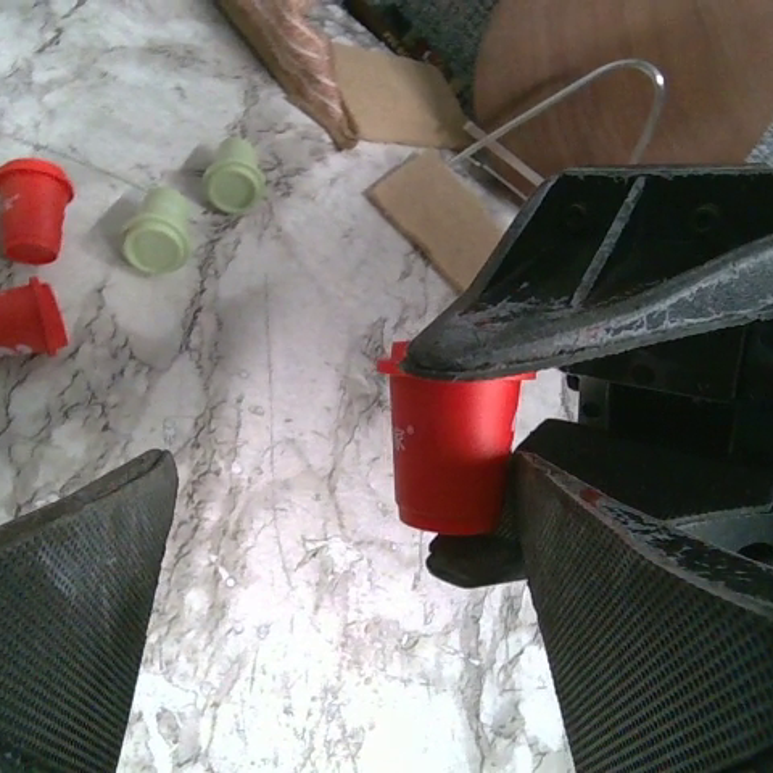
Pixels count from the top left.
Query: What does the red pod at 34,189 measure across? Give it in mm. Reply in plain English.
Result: About 29 millimetres.
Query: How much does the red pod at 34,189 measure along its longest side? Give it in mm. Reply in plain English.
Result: 49 millimetres end to end.
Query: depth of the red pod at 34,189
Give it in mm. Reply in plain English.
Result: 296 millimetres, roughly.
